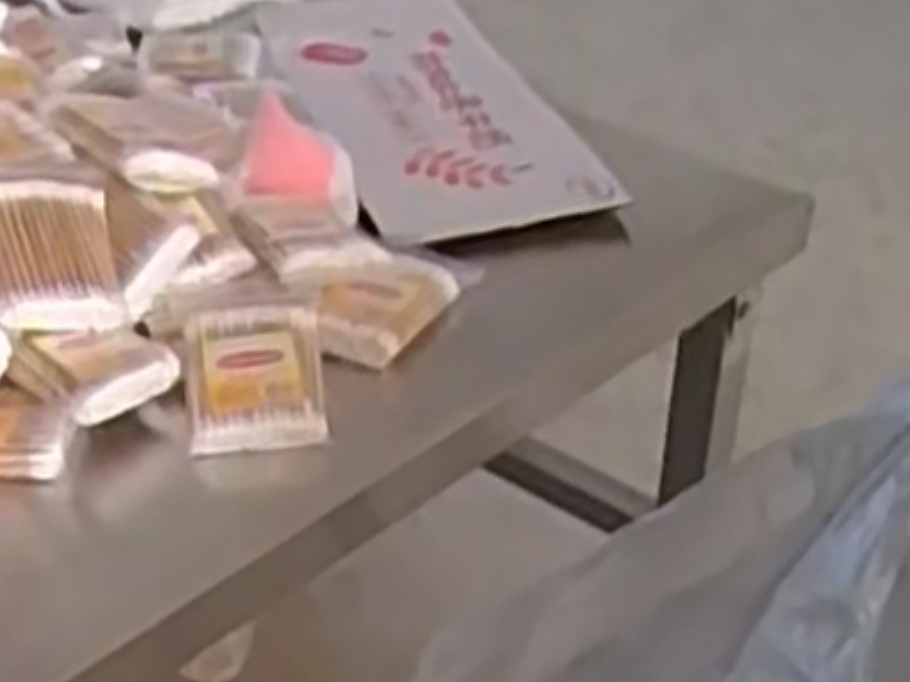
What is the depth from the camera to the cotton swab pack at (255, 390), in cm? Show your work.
Opposite edges: (257, 306), (257, 454)
Real span across the view ≈ 6.4 cm
Span in the image = 454 - 306 = 148 px
Focal length ≈ 1620 px
Depth = focal length * real span / span in the image = 1620 * 6.4 / 148 = 70.1 cm
